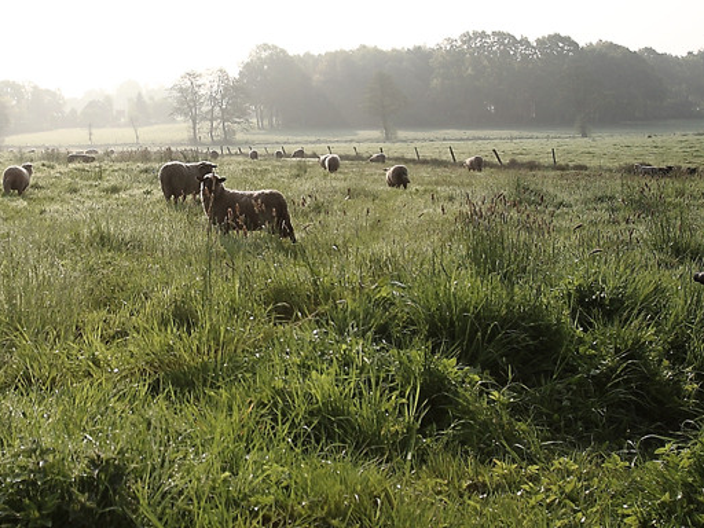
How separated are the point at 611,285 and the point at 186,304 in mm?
3227

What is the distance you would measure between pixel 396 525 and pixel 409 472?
0.53 meters

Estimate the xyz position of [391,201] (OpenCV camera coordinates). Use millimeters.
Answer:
(901, -1574, 17048)

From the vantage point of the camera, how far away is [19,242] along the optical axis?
7.86 m

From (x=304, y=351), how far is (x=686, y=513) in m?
2.09

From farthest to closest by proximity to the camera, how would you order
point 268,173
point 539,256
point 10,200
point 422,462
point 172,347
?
point 268,173
point 10,200
point 539,256
point 172,347
point 422,462

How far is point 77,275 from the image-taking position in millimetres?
6212

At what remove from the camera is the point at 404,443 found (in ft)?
12.0

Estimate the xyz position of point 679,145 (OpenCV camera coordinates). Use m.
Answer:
(25.44, -9.48, 58.54)

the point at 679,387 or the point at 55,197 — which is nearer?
the point at 679,387

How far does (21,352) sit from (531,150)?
56.1 metres

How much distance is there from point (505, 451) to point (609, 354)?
126cm

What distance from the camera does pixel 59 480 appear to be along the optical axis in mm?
2436

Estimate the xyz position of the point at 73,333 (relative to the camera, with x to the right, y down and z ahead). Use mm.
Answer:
(-2060, 519, 4605)

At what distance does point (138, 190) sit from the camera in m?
19.2

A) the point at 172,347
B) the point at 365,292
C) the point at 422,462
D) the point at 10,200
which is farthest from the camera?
the point at 10,200

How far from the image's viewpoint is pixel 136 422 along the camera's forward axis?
10.5ft

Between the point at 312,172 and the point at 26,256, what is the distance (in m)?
23.1

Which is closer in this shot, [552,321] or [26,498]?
[26,498]

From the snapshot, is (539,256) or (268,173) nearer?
(539,256)

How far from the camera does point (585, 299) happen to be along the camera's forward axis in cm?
541

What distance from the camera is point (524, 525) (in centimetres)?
298

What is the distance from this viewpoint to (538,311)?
492 cm
